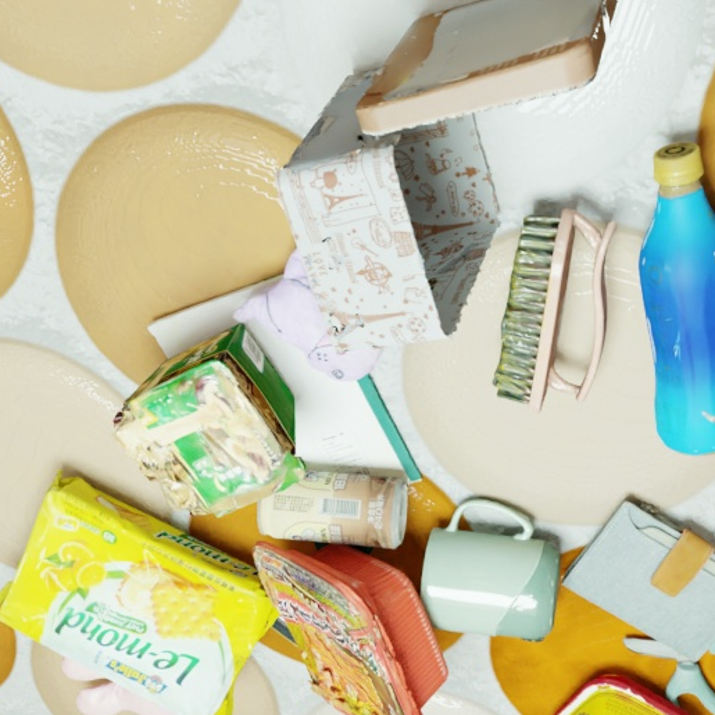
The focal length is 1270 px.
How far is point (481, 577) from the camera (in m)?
1.008
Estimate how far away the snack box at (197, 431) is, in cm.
97.6
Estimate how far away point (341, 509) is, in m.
1.014
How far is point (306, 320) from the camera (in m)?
0.930
